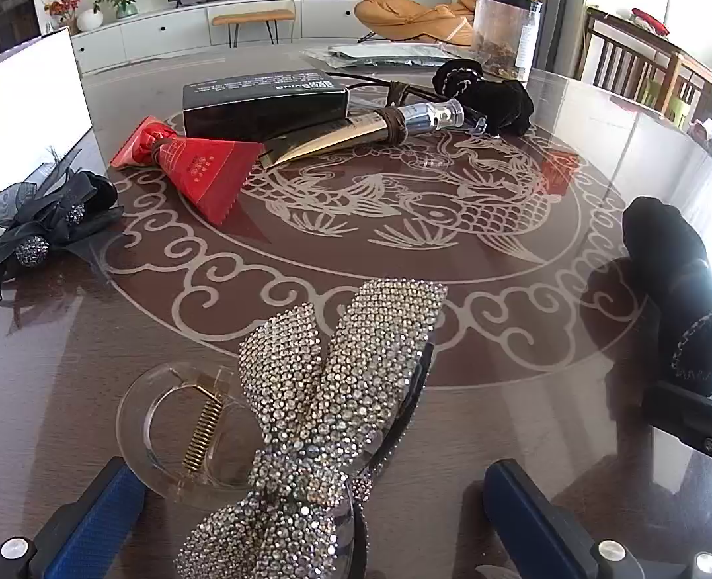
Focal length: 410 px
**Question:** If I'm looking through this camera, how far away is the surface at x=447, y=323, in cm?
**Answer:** about 15.4 centimeters

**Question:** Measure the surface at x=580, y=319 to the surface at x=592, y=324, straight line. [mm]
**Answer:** about 7 millimeters

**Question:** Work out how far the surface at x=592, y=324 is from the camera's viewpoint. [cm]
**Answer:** about 16.3 centimeters

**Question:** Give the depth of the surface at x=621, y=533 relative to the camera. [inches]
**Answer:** about 3.9 inches

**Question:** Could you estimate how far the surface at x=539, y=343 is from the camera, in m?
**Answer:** about 0.152 meters

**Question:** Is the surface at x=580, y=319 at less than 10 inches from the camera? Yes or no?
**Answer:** yes

